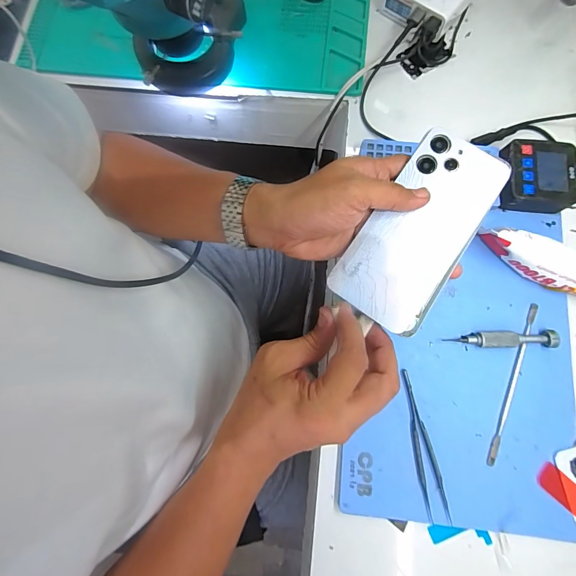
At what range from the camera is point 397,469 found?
13.72 inches

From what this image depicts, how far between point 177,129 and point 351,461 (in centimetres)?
49.5

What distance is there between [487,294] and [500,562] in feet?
0.790

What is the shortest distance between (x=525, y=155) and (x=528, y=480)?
0.317 metres

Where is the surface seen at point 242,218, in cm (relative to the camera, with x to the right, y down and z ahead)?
(-3.9, -6.1, 29.7)

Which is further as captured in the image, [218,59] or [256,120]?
[256,120]

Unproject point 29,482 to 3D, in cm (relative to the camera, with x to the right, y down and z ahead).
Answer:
(-13.5, 10.0, 19.5)

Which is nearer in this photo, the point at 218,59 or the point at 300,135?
the point at 218,59

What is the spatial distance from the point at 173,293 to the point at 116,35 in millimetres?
374

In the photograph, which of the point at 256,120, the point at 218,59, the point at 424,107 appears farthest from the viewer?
the point at 256,120

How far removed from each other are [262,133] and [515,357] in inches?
16.64

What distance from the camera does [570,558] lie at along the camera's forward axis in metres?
0.346

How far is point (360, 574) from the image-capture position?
1.146 ft

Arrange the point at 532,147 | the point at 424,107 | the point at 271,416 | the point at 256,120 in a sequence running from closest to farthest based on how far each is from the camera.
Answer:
1. the point at 271,416
2. the point at 532,147
3. the point at 424,107
4. the point at 256,120

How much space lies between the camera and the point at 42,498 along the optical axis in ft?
0.666

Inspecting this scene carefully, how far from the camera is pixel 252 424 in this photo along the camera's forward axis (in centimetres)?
26.5

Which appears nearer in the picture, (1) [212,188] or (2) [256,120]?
(1) [212,188]

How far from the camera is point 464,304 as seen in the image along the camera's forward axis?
37.2cm

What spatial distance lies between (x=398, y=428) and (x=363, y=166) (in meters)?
0.247

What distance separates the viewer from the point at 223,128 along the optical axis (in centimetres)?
50.0

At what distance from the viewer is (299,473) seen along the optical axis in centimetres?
53.7

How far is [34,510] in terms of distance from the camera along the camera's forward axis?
0.198 meters

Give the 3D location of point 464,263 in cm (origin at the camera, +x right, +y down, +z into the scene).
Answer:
(18.6, -2.9, 37.4)
